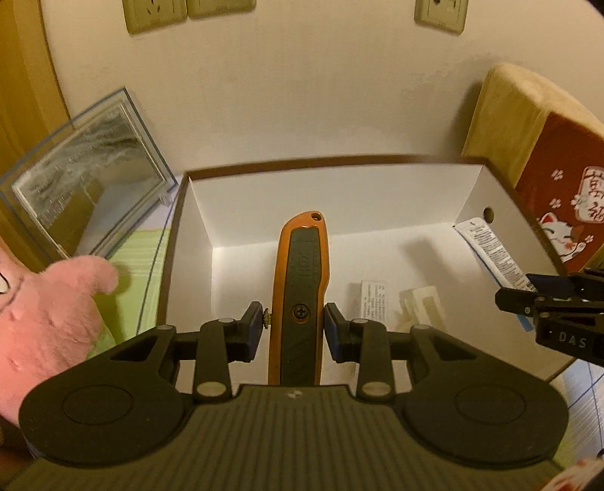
Of the two, the spot at pixel 130,192 and the spot at pixel 71,251, the one nearest the camera is the spot at pixel 71,251.
Depth comparison of the spot at pixel 373,10 and the spot at pixel 96,288: the farther is the spot at pixel 373,10.
Judging by eye, the spot at pixel 263,98 is 35.4 centimeters from the camera.
In this image, the depth of the spot at pixel 290,195 is roughly 28.3 centimeters.
